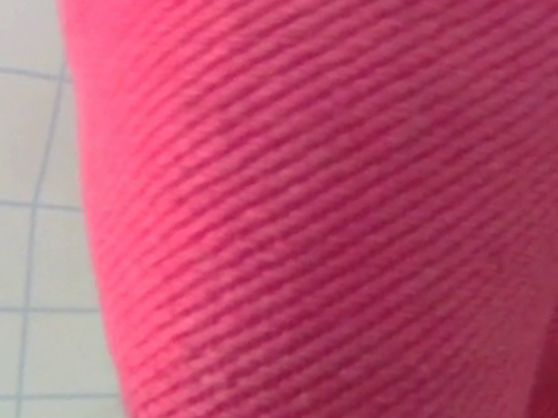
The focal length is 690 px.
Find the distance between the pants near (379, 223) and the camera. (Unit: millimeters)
54 mm

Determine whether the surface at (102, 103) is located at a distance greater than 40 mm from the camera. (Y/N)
Y

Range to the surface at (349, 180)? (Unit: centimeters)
5.3 cm

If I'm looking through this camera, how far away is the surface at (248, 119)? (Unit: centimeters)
5.3 cm

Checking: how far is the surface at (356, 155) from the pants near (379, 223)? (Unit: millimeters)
6 mm

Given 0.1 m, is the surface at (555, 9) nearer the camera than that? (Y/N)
Y

